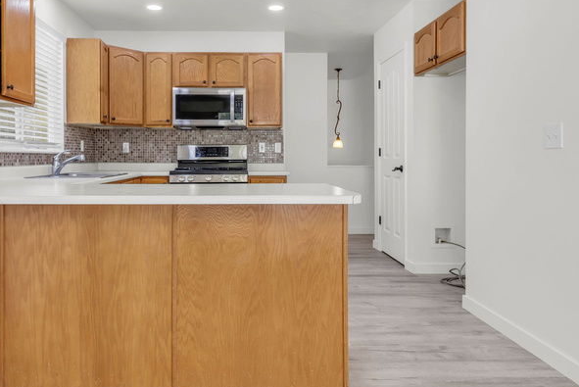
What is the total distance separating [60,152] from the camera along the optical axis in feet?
12.8

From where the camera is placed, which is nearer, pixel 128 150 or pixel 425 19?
pixel 425 19

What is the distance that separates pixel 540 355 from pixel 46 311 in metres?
2.39

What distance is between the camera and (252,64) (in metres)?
4.86

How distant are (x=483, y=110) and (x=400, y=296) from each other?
1.49 m

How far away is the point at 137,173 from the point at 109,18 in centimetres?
157

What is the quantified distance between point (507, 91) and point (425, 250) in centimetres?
204

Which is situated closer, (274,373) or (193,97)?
(274,373)

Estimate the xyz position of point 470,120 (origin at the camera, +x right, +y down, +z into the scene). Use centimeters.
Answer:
(119, -49, 322)

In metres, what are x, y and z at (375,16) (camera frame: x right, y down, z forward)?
(0.83, -1.75, 4.58)

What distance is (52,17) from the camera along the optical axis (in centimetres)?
368

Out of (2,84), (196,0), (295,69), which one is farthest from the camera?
(295,69)

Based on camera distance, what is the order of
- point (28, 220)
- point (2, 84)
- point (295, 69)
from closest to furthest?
point (28, 220) < point (2, 84) < point (295, 69)

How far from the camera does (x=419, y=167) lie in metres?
4.41

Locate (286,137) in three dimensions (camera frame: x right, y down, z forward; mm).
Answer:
(-63, -759, 6233)

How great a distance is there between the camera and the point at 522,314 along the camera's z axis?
2.74 meters

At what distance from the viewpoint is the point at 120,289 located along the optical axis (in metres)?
1.86

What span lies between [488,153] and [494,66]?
53 cm

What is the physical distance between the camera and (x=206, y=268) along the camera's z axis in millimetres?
1886

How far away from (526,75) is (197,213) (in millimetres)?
1918

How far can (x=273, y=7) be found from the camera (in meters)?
4.16

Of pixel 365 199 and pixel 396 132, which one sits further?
pixel 365 199

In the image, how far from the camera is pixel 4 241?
180 centimetres
